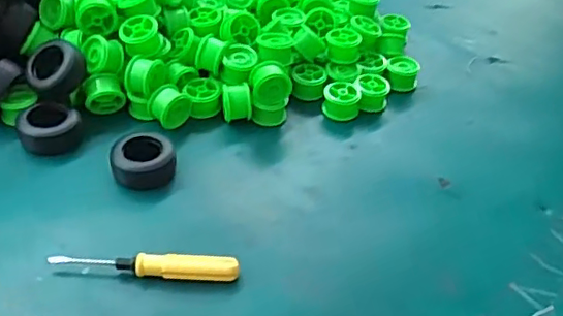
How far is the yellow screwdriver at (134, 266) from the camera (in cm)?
41.3
